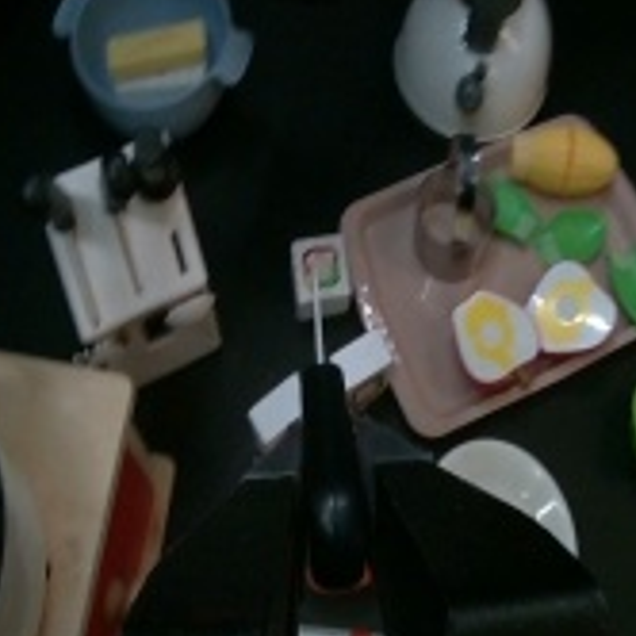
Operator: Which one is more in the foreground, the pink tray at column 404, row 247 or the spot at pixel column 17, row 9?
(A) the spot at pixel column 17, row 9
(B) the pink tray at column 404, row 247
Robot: B
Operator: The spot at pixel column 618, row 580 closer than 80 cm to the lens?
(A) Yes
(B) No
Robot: A
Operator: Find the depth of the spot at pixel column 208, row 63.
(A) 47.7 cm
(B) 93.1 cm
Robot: A
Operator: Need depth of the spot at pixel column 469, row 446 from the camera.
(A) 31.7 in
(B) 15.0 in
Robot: B
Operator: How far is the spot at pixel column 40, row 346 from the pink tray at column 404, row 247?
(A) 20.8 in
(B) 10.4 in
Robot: B
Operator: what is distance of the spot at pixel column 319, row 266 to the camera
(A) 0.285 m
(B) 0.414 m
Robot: B
